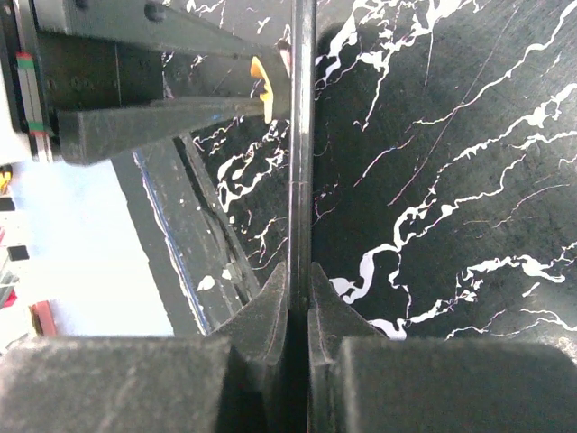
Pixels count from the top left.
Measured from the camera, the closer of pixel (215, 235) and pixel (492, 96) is pixel (492, 96).
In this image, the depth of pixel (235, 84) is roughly 13.8 inches.
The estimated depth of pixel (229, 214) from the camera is 14.5 inches.
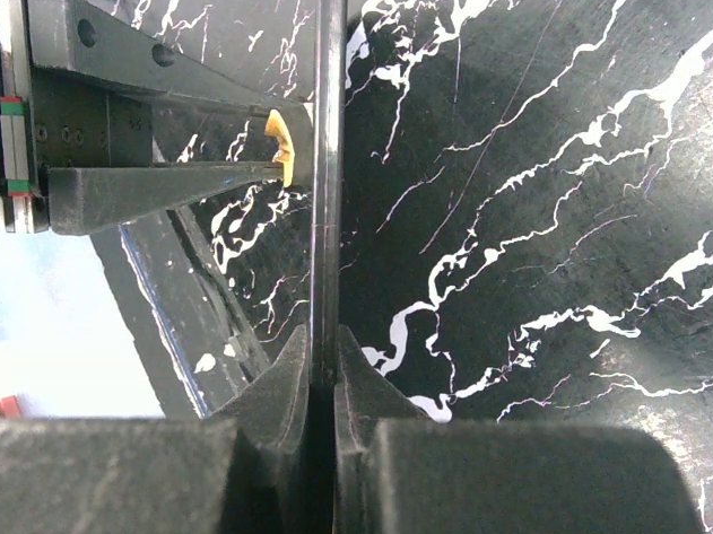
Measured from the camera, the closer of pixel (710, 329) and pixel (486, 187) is pixel (710, 329).
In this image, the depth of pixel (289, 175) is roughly 8.5 inches.
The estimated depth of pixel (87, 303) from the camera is 19.6 inches.
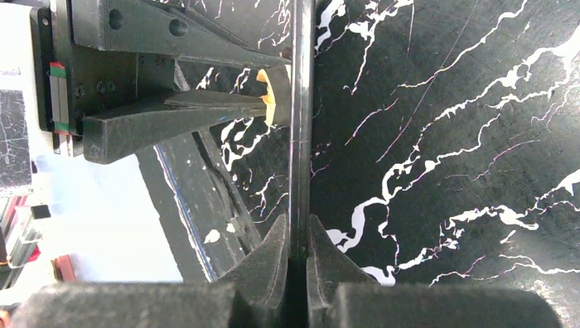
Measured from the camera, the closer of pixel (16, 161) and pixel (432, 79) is pixel (16, 161).
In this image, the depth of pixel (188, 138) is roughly 16.4 inches.
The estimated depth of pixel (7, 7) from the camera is 5.5 inches.
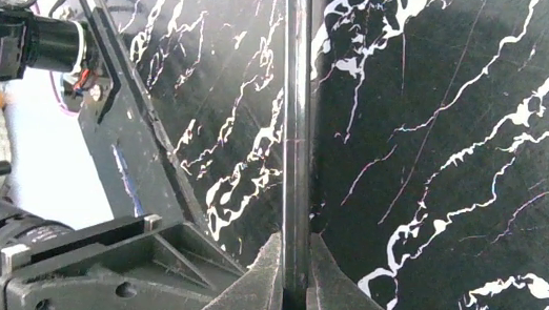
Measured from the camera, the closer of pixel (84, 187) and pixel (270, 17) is pixel (270, 17).
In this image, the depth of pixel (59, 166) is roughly 26.4 inches.
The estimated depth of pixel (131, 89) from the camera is 19.8 inches.
